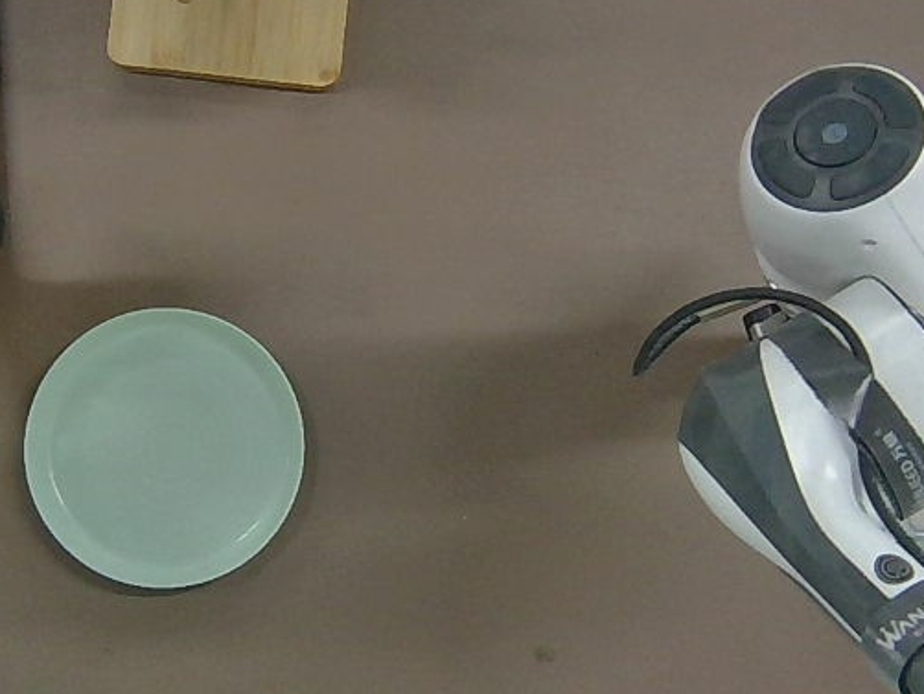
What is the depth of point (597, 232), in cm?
85.8
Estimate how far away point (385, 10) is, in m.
0.876
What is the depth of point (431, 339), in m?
0.854
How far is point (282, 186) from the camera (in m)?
0.869
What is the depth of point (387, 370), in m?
0.853
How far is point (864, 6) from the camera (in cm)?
87.7
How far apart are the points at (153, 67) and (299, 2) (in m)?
0.110
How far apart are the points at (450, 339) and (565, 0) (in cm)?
25.2
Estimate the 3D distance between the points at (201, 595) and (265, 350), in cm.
16.9
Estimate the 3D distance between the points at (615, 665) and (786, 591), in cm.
12.4
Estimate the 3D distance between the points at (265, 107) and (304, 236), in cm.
9.6
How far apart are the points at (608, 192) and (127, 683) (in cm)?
46.6
